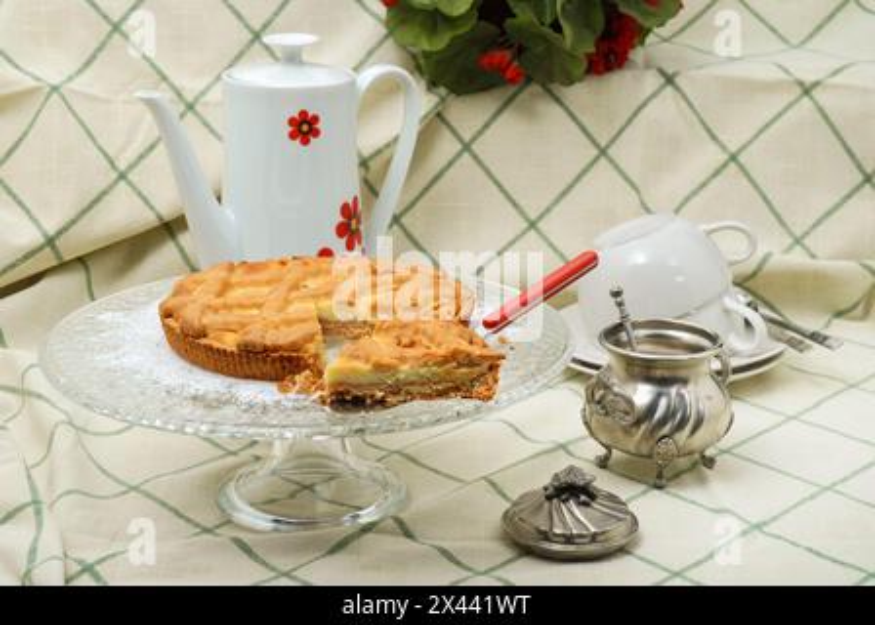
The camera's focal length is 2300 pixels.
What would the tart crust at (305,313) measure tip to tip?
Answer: 0.20 metres.
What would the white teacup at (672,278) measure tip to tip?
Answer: 0.12 metres.
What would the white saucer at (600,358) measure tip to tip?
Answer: 0.14 metres.
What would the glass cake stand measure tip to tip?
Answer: 0.29 metres.
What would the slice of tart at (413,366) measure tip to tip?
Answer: 0.10 metres.
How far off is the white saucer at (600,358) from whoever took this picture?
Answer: 1.57 metres.
